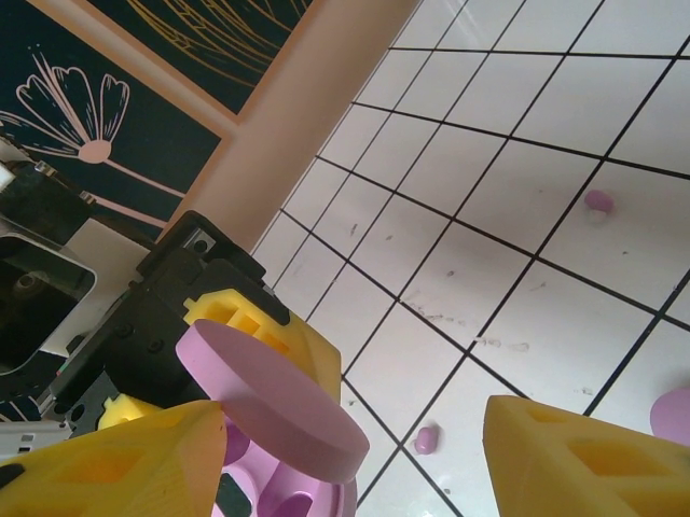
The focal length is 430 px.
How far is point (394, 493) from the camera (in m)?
0.357
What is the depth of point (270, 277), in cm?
61.5
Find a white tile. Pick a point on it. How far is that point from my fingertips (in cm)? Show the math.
Where the fingertips would meet: at (354, 420), depth: about 9.3 cm
White tile: at (636, 253), depth: about 30.9 cm
Ahead = object depth - fingertip depth = 30.9 - 9.3 = 21.6 cm
Right of the fingertips: about 21.2 cm
Down from the fingertips: about -4.1 cm
Total distance = sqrt(ahead^2 + right^2 + down^2) = sqrt(21.6^2 + 21.2^2 + (-4.1)^2) = 30.5 cm
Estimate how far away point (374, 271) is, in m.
0.479
